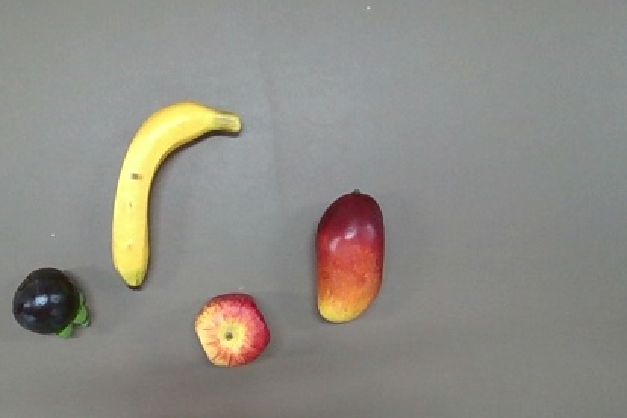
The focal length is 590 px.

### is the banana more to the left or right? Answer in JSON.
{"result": "left"}

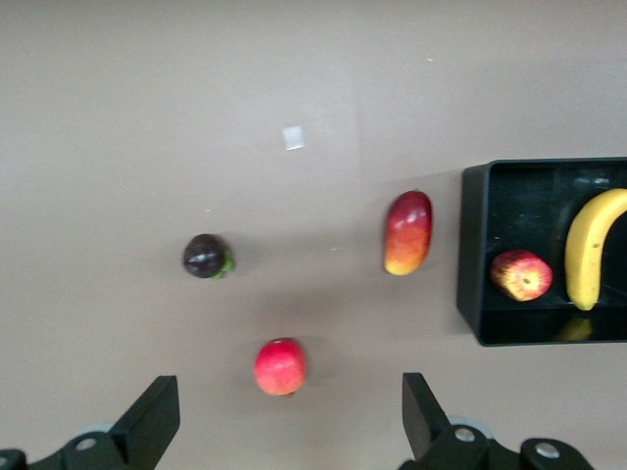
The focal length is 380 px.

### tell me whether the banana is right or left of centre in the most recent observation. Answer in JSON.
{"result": "right"}

